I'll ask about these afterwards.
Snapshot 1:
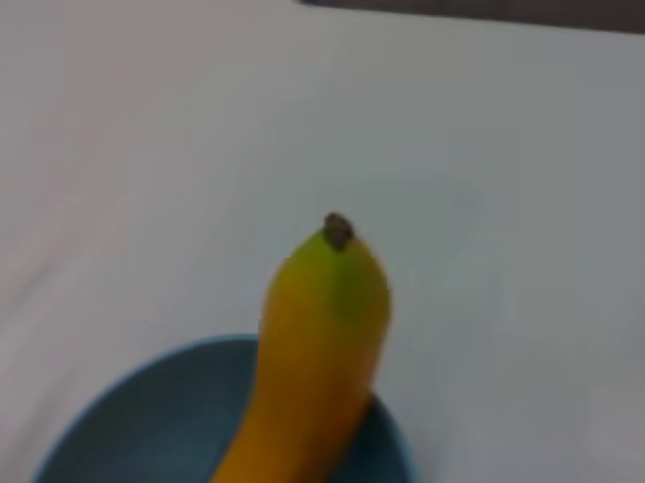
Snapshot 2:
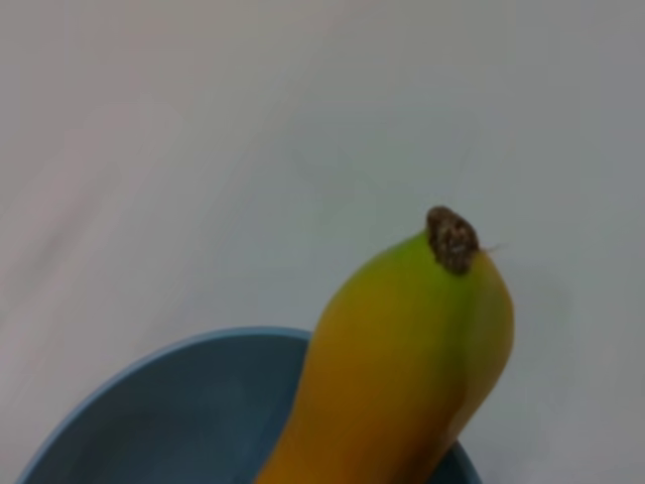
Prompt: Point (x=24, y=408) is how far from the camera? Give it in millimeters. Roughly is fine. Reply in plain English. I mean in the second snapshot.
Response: About 299mm from the camera.

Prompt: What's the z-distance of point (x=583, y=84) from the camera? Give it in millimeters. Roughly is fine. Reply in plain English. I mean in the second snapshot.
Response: Roughly 337mm.

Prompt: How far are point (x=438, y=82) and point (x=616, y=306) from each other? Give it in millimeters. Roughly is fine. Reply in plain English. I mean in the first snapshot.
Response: That's roughly 206mm.

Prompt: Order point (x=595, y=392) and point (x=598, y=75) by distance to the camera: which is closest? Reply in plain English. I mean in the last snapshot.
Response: That would be point (x=595, y=392).

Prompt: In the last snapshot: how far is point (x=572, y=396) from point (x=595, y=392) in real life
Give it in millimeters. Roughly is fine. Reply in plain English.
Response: About 9mm apart.

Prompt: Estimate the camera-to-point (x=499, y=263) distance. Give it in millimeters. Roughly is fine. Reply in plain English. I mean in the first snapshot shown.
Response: It's about 329mm away.

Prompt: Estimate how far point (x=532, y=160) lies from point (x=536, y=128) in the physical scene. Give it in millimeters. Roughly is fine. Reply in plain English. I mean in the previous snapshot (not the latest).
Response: The distance is about 28mm.

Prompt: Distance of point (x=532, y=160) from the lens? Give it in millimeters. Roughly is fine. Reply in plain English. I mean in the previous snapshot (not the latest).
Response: 369mm or so.

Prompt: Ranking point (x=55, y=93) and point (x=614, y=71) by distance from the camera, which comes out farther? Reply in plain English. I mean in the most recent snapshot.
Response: Point (x=55, y=93) is more distant.

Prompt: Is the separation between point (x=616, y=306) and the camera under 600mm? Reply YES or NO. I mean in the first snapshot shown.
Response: YES

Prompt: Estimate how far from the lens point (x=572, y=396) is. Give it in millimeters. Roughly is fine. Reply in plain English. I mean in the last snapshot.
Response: Depth: 247mm.

